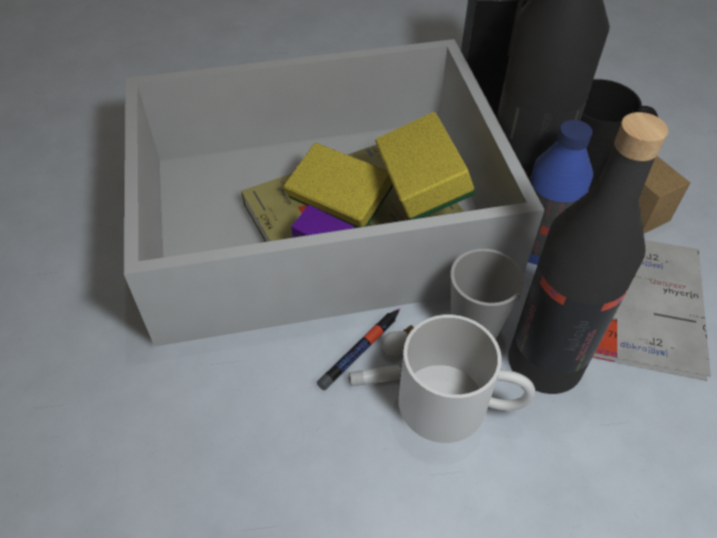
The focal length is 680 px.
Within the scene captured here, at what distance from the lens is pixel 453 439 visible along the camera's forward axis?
630mm

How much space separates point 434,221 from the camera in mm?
649

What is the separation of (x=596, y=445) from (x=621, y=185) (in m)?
0.274

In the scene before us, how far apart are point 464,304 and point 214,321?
0.825 ft

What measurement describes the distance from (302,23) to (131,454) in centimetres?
73.7

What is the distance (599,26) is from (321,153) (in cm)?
32.2

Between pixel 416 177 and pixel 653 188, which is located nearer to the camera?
pixel 416 177

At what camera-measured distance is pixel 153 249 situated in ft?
2.327

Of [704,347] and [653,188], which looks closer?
[704,347]

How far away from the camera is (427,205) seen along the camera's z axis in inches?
26.96

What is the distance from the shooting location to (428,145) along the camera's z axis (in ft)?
2.325

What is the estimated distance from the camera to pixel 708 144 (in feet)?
2.965

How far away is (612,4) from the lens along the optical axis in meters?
1.123

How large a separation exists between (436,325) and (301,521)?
211 mm

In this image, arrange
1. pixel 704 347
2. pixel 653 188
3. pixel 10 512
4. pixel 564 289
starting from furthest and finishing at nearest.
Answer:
pixel 653 188 → pixel 704 347 → pixel 10 512 → pixel 564 289

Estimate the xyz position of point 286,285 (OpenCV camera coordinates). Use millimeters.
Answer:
(-71, 16, 666)

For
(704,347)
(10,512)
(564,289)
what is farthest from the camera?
(704,347)

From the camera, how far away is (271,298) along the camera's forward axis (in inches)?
26.65

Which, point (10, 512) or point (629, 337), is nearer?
point (10, 512)

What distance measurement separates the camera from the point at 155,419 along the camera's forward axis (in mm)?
647

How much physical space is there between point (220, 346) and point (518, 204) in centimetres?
33.4

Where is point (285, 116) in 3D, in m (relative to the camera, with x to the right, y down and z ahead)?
(-0.094, -0.195, 0.864)

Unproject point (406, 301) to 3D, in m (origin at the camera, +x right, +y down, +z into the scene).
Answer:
(0.052, 0.035, 0.730)
